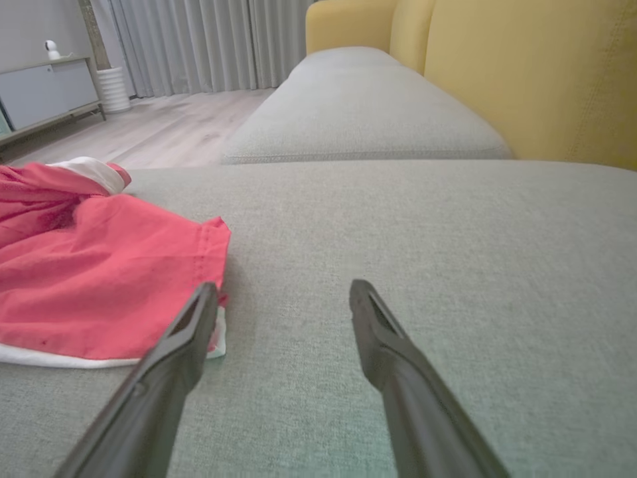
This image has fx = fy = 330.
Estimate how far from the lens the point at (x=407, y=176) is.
Approximately 37.1 centimetres.

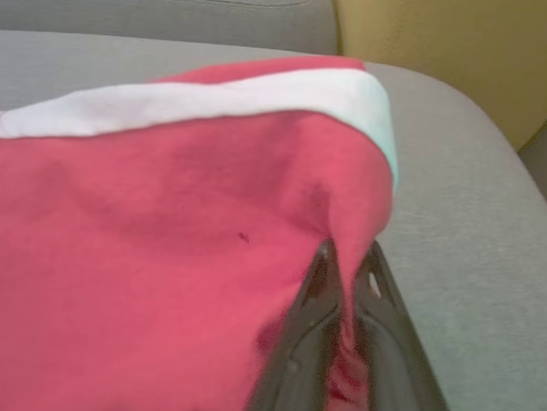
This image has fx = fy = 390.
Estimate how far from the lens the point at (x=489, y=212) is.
Approximately 23.0 centimetres.

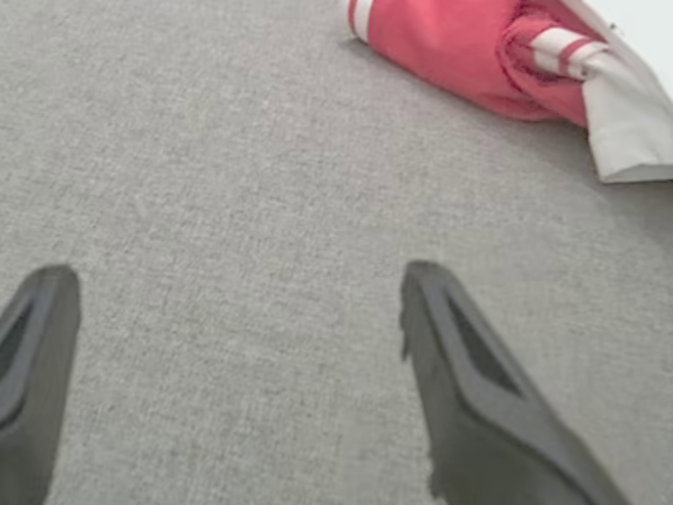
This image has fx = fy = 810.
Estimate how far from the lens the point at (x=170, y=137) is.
Approximately 25.7 centimetres.

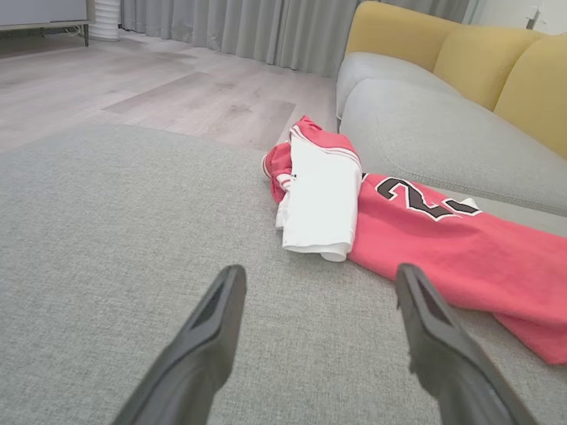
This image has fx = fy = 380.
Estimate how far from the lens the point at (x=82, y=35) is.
Approximately 303.3 centimetres.

